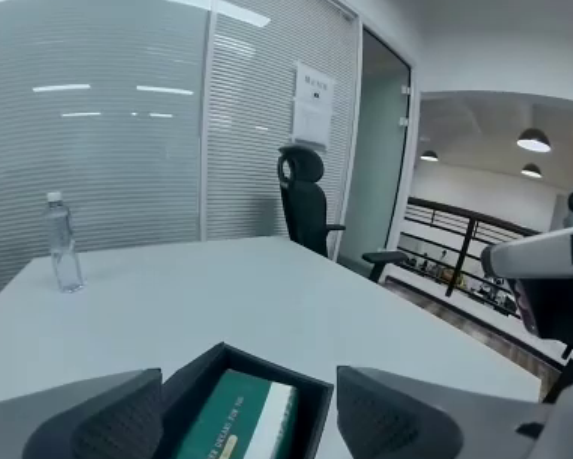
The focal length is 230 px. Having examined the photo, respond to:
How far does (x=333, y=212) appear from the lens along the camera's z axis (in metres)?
1.732

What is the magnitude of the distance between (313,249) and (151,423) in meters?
0.982

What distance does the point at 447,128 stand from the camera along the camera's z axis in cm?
238.7

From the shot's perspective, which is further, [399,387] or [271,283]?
[271,283]

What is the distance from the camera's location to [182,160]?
0.991 metres

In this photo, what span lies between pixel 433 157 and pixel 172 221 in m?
2.883

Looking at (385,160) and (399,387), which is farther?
(385,160)

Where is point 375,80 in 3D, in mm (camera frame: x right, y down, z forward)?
(979, -1613, 2253)

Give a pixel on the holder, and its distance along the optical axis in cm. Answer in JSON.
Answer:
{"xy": [315, 408], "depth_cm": 17.0}

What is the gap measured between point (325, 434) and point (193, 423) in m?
0.166

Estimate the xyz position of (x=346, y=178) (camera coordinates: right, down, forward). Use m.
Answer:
(0.456, -0.391, 1.730)

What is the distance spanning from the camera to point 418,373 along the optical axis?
0.997 feet

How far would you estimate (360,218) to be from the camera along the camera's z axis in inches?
100.02

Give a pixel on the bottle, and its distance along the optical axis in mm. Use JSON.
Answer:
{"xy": [63, 249], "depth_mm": 356}

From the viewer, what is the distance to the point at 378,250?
250.7 centimetres

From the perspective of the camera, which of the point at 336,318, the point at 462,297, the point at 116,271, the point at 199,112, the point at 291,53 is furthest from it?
the point at 462,297

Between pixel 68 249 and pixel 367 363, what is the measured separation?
0.641 m

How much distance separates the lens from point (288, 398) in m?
0.160

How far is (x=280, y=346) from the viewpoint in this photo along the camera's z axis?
34.1 cm
